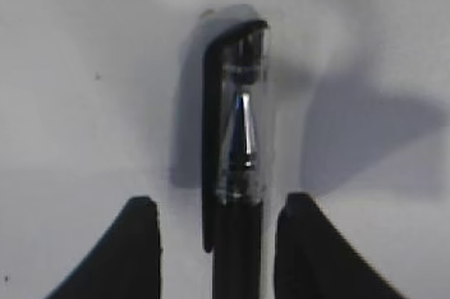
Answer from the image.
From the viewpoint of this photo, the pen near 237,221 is 13 cm away.
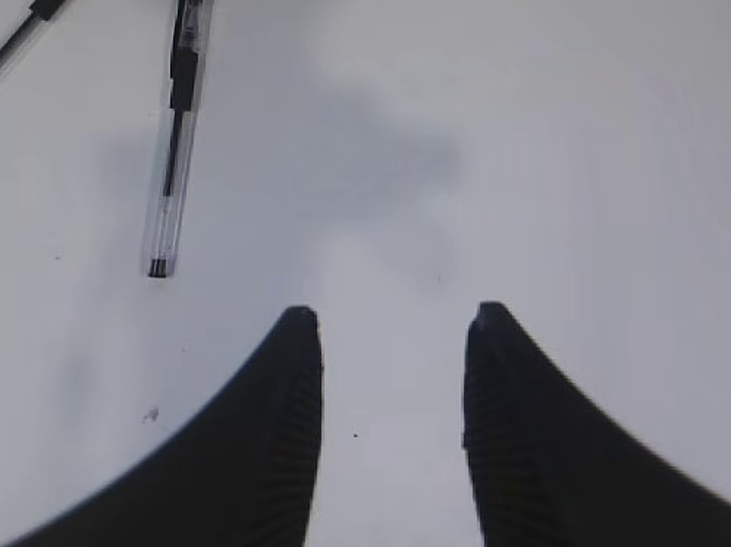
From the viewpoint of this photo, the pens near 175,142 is 36 cm away.
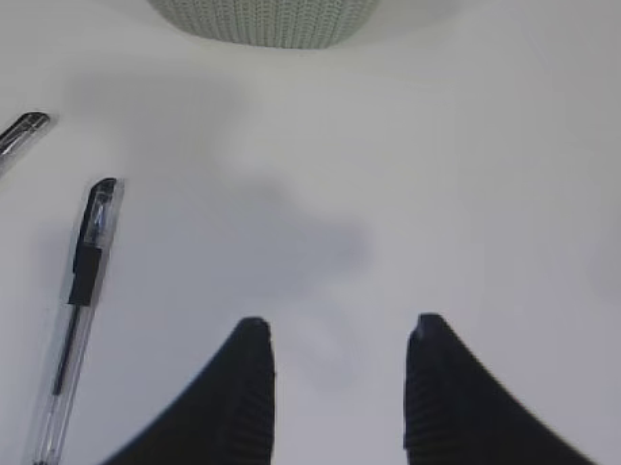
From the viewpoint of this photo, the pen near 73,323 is 33 cm away.
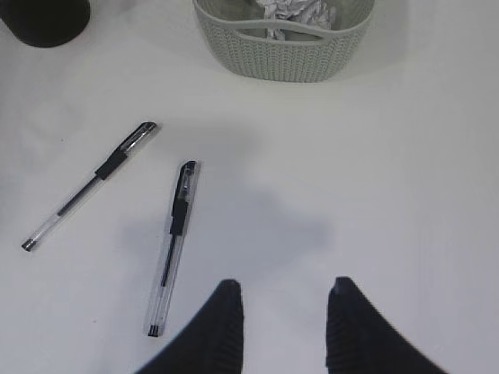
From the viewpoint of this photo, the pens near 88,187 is 38 cm away.
